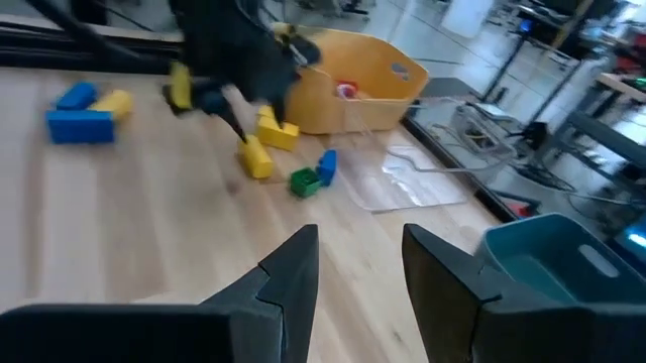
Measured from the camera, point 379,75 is 70 cm away.
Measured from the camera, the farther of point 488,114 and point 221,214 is point 488,114.
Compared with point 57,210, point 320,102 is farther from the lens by 18 cm.
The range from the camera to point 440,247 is 8 cm.
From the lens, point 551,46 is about 248 cm away.
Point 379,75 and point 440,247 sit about 66 cm from each other.
